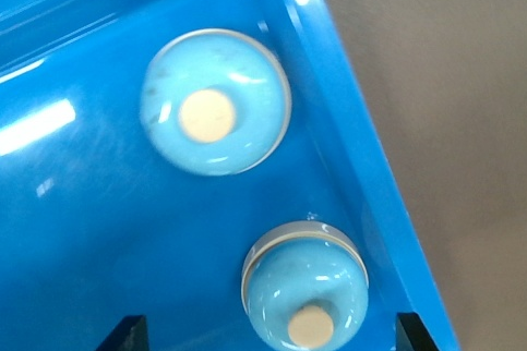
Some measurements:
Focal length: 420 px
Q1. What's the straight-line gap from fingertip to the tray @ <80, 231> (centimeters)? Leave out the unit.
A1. 11.0

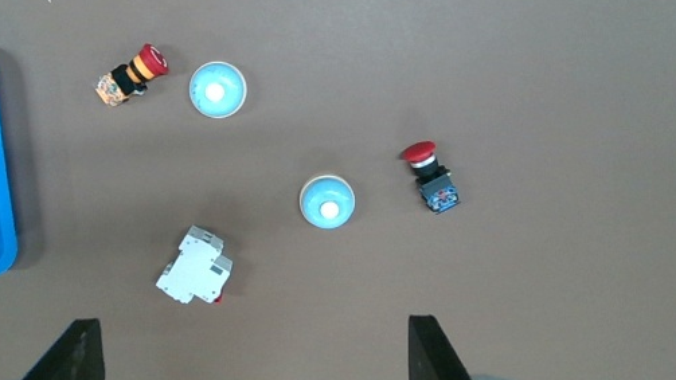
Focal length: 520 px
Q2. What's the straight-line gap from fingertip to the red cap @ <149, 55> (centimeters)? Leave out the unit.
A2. 44.4

